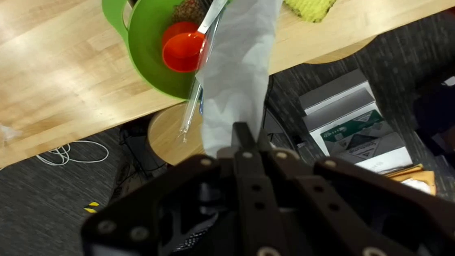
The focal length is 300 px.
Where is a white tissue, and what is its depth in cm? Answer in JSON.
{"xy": [233, 75], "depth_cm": 16.9}
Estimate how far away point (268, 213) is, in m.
0.085
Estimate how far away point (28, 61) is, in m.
0.525
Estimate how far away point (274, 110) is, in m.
1.778
